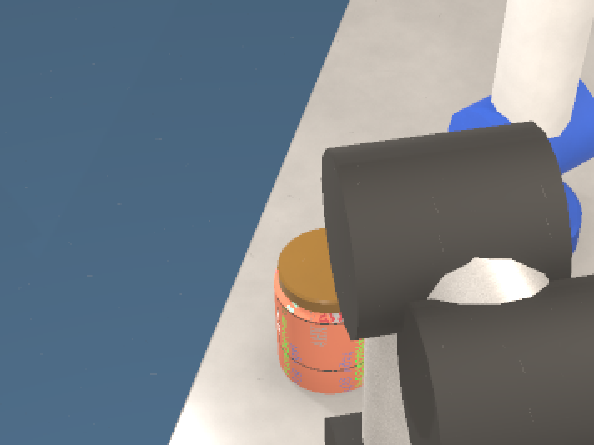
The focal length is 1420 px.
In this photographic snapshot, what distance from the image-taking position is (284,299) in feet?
3.614

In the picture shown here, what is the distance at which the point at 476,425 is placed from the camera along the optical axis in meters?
0.699

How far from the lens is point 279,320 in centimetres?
112.5

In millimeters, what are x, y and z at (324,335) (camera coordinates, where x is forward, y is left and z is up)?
(1098, -21, -88)

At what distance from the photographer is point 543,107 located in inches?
44.17

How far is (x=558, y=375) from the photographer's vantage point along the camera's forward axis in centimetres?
70.2

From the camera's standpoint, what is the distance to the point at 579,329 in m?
0.712

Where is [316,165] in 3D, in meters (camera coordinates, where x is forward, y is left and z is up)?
(1.348, -0.018, 0.053)

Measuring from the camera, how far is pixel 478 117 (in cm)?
115.2

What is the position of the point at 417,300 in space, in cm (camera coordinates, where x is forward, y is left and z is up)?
(74.3, -6.3, -4.1)

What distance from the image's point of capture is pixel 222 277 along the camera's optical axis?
2.496 m

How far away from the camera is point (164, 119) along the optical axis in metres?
2.794
